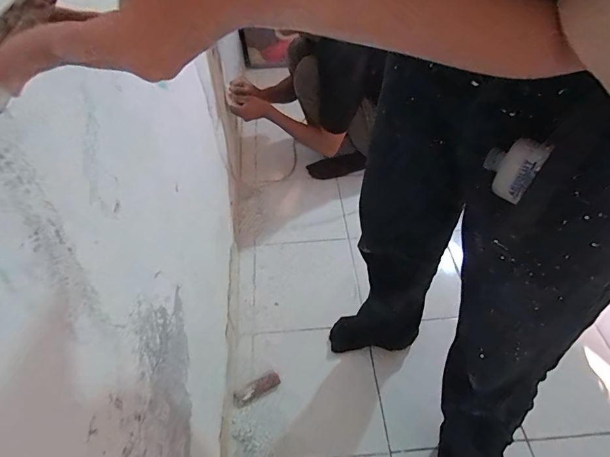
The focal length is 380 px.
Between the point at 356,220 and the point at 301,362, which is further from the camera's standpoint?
the point at 356,220

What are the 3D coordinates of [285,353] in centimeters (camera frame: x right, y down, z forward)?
(-5.1, 32.0, 96.4)

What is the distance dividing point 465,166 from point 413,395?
2.093 feet

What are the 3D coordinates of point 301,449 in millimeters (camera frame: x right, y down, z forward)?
(-8, 486, 828)

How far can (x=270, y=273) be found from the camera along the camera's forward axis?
1134 mm

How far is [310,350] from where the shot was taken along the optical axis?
0.971m

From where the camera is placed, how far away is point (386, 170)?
1.864 feet

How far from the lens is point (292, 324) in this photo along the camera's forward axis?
1021mm

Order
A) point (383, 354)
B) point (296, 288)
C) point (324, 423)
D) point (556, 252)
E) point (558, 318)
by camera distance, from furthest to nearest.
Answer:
point (296, 288) > point (383, 354) > point (324, 423) > point (558, 318) > point (556, 252)

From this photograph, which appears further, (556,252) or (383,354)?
(383,354)

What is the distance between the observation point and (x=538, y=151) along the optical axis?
35.3cm

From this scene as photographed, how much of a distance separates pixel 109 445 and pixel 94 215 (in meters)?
0.209

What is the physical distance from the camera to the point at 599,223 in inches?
14.40

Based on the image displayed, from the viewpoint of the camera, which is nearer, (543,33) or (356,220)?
(543,33)

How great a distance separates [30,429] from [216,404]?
520 millimetres

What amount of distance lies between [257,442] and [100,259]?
65.6 cm

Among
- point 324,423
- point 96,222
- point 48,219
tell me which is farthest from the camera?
point 324,423

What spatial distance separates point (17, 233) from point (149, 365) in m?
0.249

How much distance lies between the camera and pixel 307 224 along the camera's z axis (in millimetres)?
1259

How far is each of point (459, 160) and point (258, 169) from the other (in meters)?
1.046

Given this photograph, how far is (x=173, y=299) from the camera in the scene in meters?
0.541

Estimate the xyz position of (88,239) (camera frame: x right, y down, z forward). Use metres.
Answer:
(-0.193, 0.010, 0.335)

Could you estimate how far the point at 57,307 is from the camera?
0.932ft
